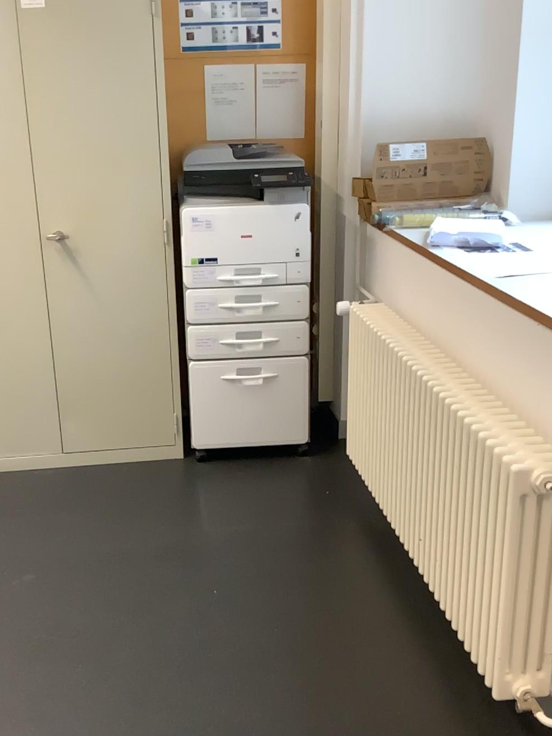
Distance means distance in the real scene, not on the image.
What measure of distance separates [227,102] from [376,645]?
2.36 metres

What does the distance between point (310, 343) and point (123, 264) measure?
2.66 feet

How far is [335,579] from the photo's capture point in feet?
9.13

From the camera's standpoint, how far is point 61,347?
11.3ft

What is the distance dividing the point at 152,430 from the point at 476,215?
5.01ft

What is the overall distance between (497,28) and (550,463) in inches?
78.4

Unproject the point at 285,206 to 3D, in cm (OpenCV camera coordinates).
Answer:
(3, -61, 337)

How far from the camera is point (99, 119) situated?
320 centimetres

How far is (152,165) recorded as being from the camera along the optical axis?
3319mm

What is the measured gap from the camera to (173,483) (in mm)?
3462

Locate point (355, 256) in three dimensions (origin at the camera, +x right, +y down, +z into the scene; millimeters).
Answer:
(328, -460, 3683)

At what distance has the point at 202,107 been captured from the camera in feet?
12.3

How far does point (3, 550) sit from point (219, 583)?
78cm

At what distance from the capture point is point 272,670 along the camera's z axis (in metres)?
2.34

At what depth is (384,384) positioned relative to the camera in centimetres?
288

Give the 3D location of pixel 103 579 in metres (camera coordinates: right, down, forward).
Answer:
(-0.55, 0.68, 2.79)

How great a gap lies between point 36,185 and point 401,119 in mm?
1439

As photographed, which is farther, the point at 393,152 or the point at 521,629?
the point at 393,152

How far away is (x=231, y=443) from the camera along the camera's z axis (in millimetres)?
3646
